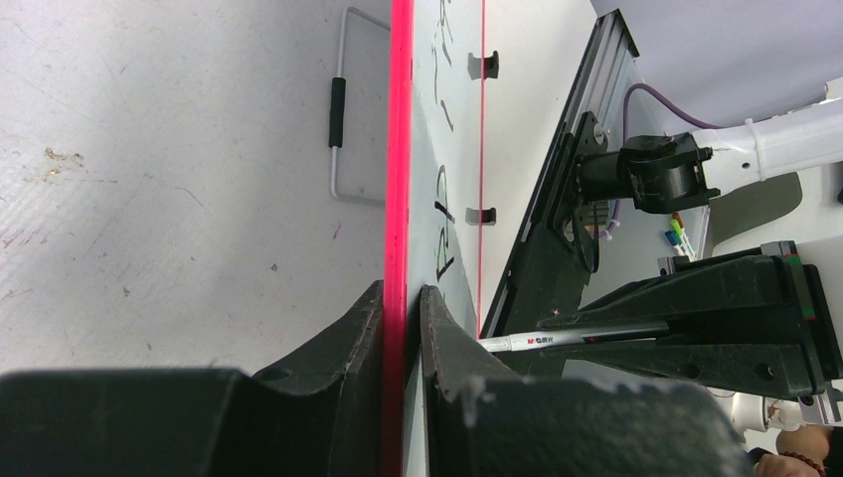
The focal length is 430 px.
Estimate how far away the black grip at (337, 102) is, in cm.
33.4
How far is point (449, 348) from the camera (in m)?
0.089
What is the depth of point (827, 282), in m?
0.193
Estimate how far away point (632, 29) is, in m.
0.692
